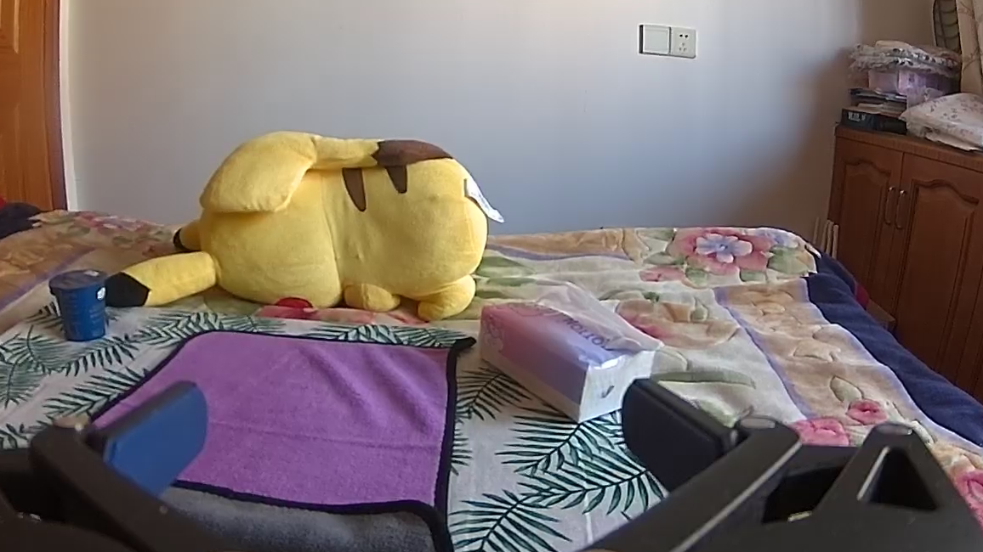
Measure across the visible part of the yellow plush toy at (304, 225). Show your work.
Actual size ~ 21.0 cm
Endpoints: (301, 298), (309, 134)
Size in pixels = sqrt((309 - 301)**2 + (298 - 134)**2) = 164 px
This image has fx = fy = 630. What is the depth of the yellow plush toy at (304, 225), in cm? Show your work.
Distance = focal length * actual size / size in pixels = 630 * 21.0 / 164 = 80.7 cm
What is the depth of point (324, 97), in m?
1.759
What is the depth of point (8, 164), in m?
1.590
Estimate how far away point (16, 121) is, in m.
1.609
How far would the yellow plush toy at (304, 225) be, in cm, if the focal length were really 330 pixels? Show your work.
Distance = focal length * actual size / size in pixels = 330 * 21.0 / 164 = 42.3 cm
